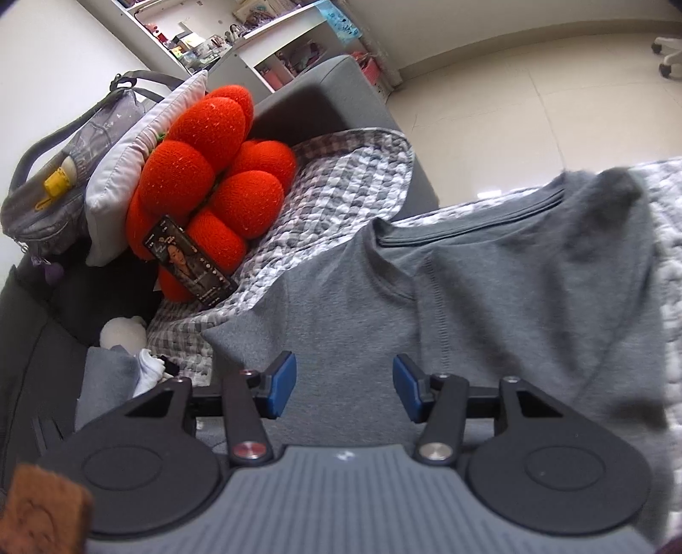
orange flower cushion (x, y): (205,171)
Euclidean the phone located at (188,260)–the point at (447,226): 366 millimetres.
